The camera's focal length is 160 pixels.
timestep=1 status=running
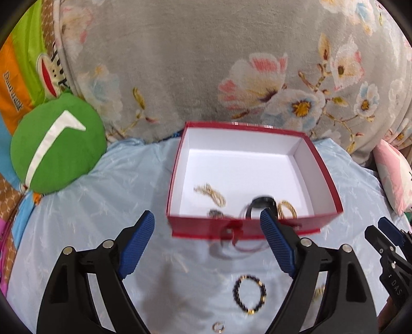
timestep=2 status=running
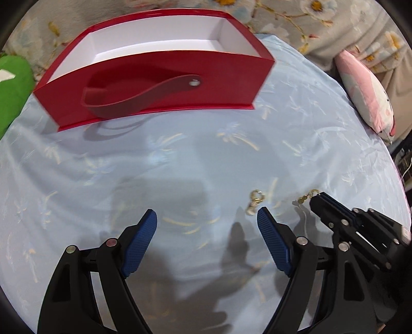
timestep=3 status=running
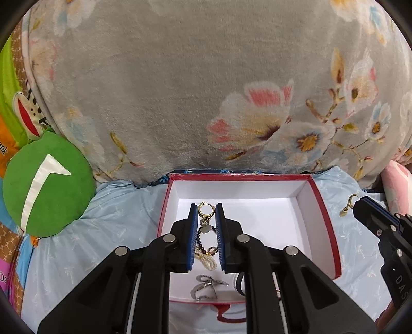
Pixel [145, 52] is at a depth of 7.9 inches.
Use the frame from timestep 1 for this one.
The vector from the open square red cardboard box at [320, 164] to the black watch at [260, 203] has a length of 7.1 inches.
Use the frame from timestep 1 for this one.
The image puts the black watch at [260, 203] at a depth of 11.9 inches.
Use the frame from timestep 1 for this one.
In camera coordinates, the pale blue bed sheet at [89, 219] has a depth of 10.9 inches.
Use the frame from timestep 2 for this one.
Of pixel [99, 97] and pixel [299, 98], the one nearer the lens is pixel [99, 97].
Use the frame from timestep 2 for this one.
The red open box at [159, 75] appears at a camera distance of 5.9 inches.
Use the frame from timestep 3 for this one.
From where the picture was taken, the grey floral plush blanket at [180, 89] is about 10.2 inches away.
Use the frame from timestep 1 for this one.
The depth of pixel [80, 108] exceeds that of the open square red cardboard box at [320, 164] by 2.2 inches.
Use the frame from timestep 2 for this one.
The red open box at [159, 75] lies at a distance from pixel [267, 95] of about 7.9 inches.
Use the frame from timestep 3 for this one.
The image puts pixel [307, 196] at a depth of 12.8 inches.
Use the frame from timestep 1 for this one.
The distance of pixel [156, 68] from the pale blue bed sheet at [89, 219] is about 15.4 inches.
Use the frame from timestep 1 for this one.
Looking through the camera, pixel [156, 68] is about 12.9 inches away.
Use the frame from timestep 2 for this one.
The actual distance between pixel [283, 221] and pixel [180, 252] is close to 4.3 inches.
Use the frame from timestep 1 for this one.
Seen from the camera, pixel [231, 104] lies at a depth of 16.3 inches.
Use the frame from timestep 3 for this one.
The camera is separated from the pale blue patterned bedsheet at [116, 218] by 13.6 inches.
